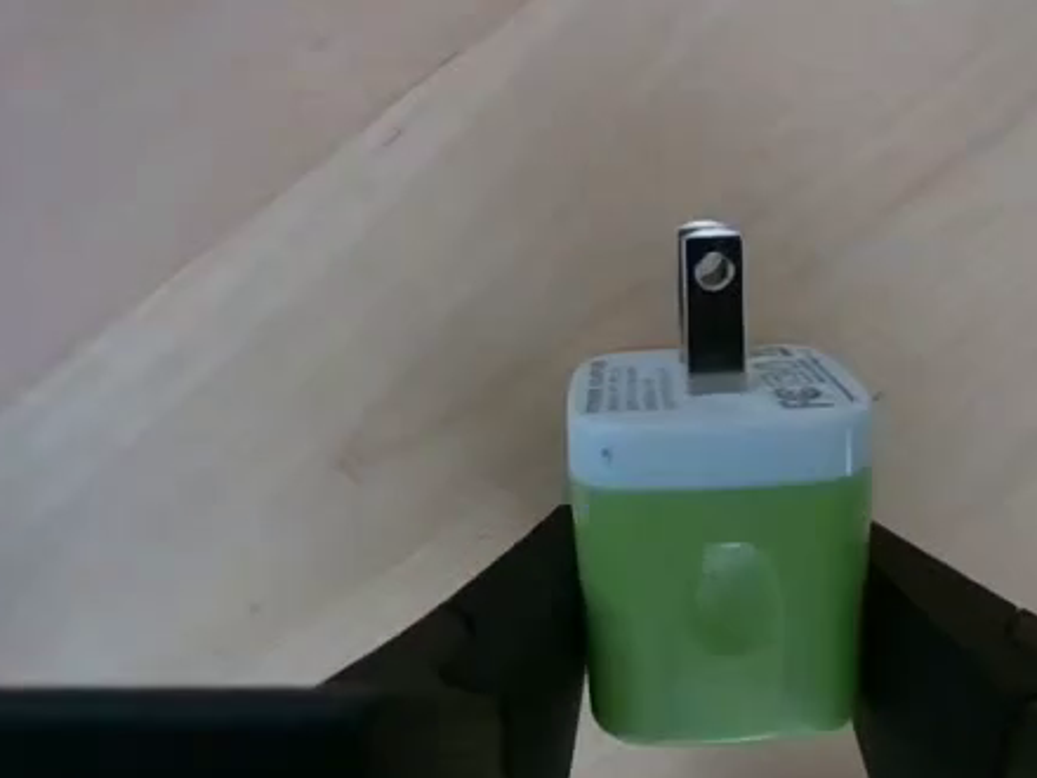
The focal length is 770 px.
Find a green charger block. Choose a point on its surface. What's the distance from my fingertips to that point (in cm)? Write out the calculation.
Where the fingertips would meet: at (704, 542), depth ≈ 11.0 cm
Green charger block: at (717, 479), depth ≈ 7.7 cm
Forward = object depth - fingertip depth = 7.7 - 11.0 = -3.3 cm
Right of the fingertips ≈ -0.2 cm
Down from the fingertips ≈ -1.2 cm
Distance = √(forward² + right² + down²) = √((-3.3)² + (-0.2)² + (-1.2)²) = 3.5 cm
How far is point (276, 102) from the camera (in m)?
0.089
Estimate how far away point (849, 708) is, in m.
0.086
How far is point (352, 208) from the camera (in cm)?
9.3
